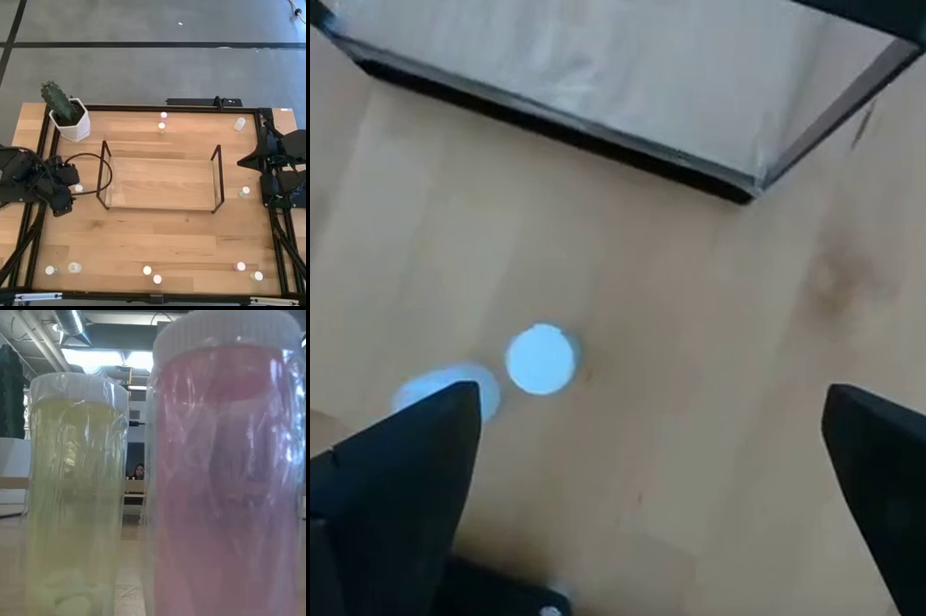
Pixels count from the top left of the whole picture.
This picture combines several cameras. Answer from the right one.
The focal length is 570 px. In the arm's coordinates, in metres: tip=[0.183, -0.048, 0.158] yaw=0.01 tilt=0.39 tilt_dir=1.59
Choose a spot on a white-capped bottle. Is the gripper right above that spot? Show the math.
White-capped bottle: at (543, 356)
Where the gripper would land: (622, 370)
Offset right in the picture ~ -0.034 m
Offset up in the picture ~ 0.008 m
Picture right, in the arm's axes = (cos(yaw), sin(yaw)) = (cos(0.01), sin(0.01)) = (1.000, 0.010)
Picture up, in the arm's axes = (-sin(yaw), cos(yaw)) = (-0.010, 1.000)
Move = offset right * picture right + offset up * picture up = -0.034 * (1.000, 0.010) + 0.008 * (-0.010, 1.000) = (-0.034, 0.008) m
New position = tip + move = (0.183, -0.048) + (-0.034, 0.008) = (0.149, -0.040) m
Length of the move = sqrt((-0.034)**2 + 0.008**2) = 0.035 m
Lined up (within 0.02 m)? 0.035 >= 0.02, so no
